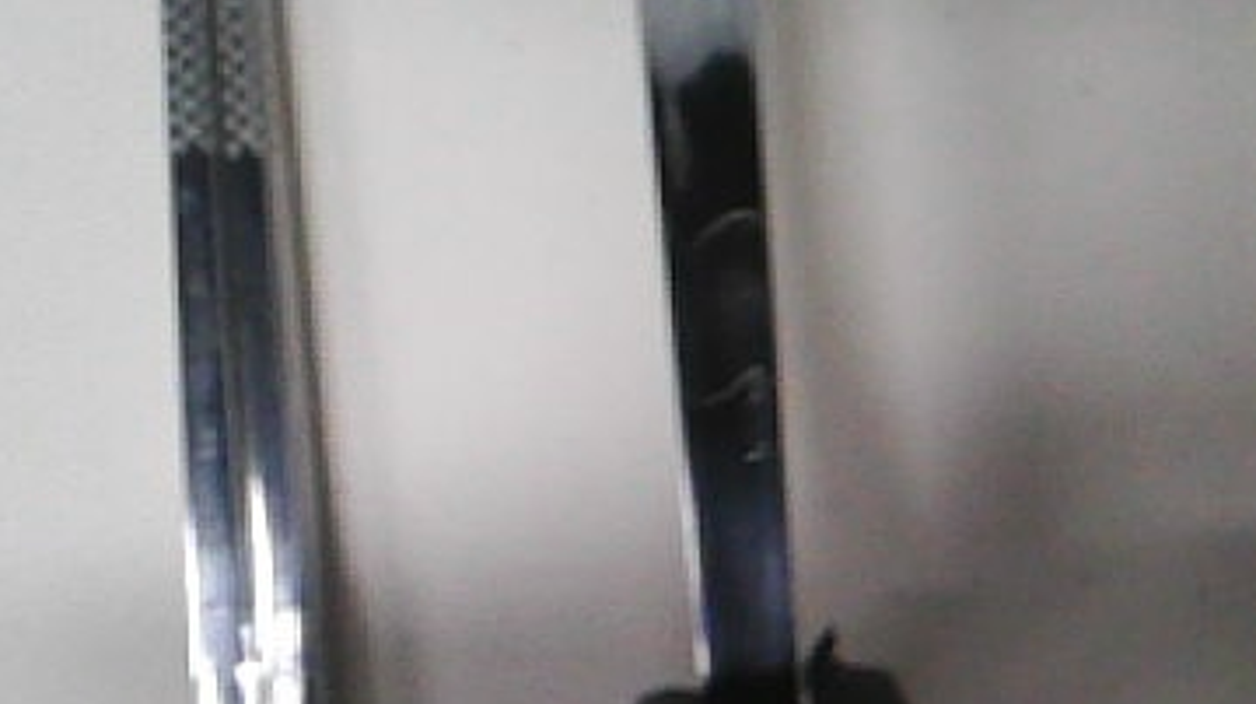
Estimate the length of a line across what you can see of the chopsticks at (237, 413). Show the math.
Actual span: about 1.1 cm
Endpoints: (178, 416), (315, 410)
Span in the image = sqrt((315 - 178)^2 + (416 - 410)^2) = 137 px
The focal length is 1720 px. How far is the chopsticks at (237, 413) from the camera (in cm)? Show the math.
Depth = focal length * actual span / span in the image = 1720 * 1.1 / 137 = 13.8 cm
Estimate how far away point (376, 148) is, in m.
0.137
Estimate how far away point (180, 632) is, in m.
0.140
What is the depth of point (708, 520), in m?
0.115
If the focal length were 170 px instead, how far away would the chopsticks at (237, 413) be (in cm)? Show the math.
Depth = focal length * actual span / span in the image = 170 * 1.1 / 137 = 1.4 cm
